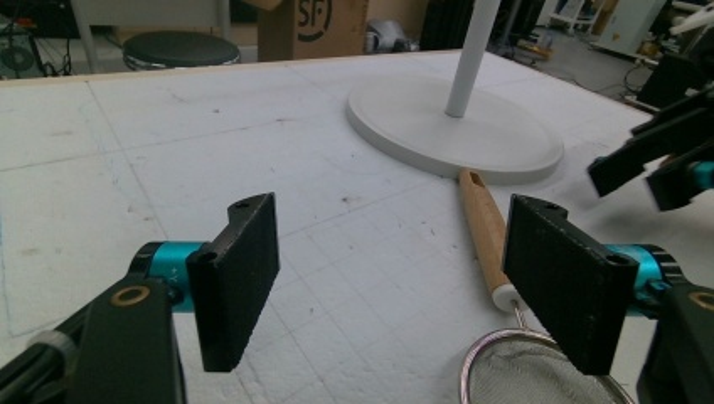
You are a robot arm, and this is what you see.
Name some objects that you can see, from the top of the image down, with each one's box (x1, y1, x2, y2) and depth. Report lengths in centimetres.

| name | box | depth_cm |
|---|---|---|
| cardboard box | [258, 0, 369, 62] | 163.8 |
| white round stand | [347, 0, 564, 183] | 33.0 |
| black round stool | [123, 32, 239, 71] | 97.4 |

